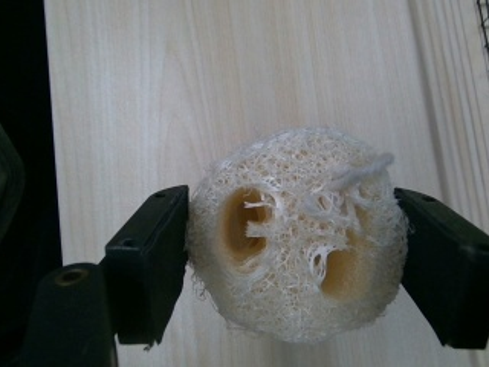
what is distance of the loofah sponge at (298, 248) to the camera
The depth is 8.3 cm.

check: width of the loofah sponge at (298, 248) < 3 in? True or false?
True

